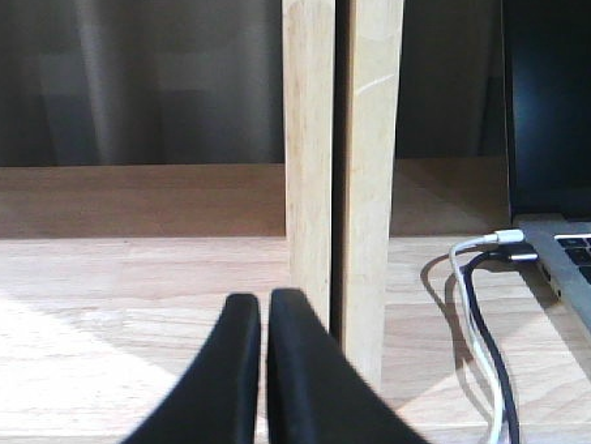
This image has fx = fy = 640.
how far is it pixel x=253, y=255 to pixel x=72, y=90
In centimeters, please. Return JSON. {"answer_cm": 30}
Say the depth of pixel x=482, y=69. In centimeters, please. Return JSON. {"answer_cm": 59}
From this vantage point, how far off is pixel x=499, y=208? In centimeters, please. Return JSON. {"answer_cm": 50}
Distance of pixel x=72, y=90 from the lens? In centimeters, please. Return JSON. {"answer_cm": 62}
